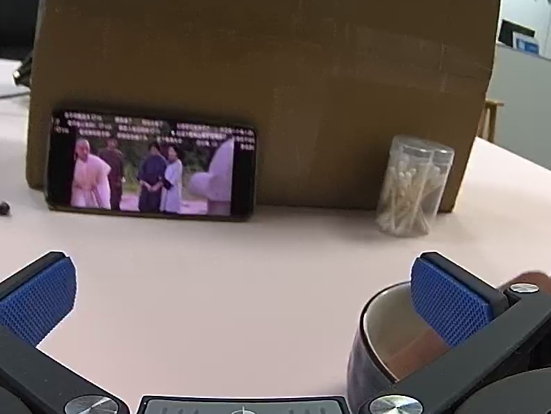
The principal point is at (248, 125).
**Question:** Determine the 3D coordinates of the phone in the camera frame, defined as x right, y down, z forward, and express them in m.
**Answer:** [-0.096, 0.024, 0.386]

